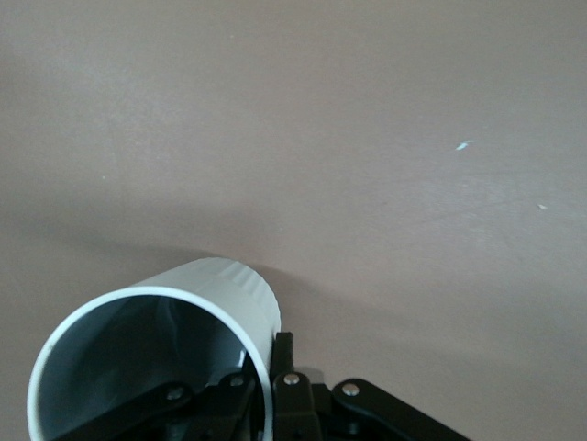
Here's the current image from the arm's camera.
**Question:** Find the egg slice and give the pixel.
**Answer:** Not visible

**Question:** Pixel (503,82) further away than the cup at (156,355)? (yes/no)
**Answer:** Yes

